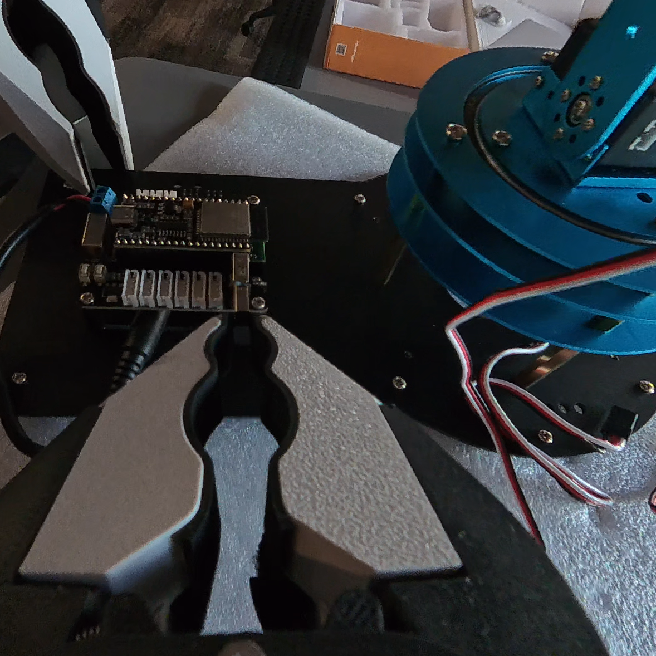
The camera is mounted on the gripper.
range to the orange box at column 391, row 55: 98 centimetres
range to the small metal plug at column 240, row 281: 15 centimetres
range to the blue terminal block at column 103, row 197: 16 centimetres
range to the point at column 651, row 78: 12 centimetres
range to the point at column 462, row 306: 21 centimetres
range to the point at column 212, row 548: 13 centimetres
